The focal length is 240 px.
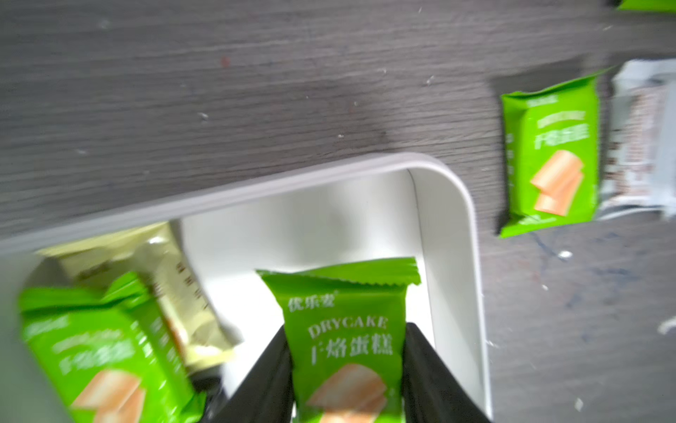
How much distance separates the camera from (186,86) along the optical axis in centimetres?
11.2

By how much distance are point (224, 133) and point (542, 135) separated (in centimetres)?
15.7

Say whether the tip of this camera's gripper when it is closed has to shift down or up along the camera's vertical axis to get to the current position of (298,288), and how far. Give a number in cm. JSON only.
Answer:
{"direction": "up", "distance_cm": 2.6}

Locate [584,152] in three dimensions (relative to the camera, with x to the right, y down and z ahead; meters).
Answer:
(0.122, -0.025, 0.118)

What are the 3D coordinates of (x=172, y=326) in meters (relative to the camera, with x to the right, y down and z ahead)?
(-0.082, 0.055, 0.115)

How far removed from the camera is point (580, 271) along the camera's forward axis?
0.498ft

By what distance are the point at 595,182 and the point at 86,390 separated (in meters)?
0.257

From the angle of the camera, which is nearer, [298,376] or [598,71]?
[298,376]

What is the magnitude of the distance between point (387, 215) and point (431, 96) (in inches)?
2.46

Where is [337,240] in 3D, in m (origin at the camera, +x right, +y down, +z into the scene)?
(-0.002, 0.018, 0.132)

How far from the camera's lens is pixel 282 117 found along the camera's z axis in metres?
0.119

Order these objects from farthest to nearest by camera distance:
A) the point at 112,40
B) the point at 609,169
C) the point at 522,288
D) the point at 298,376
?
the point at 522,288 → the point at 609,169 → the point at 112,40 → the point at 298,376

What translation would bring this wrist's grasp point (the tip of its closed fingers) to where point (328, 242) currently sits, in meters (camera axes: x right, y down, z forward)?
(-0.007, -0.031, 0.036)

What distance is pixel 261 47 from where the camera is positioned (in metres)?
0.112

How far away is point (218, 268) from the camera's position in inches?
5.09

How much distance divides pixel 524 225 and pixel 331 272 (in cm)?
11.5

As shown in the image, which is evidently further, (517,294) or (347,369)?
(517,294)

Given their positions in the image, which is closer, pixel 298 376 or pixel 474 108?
pixel 298 376

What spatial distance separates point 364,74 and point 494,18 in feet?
0.234

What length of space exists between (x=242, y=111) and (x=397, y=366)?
0.400 feet

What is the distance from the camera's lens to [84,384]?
0.330 feet

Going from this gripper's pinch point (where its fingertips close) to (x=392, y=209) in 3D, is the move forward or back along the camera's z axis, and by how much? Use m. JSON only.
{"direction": "forward", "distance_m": 0.036}

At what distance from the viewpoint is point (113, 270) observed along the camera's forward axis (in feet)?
0.352

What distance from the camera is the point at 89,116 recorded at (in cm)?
11.1

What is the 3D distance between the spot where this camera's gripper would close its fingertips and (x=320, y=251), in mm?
47

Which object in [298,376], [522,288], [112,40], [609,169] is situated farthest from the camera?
[522,288]

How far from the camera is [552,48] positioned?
12.4 cm
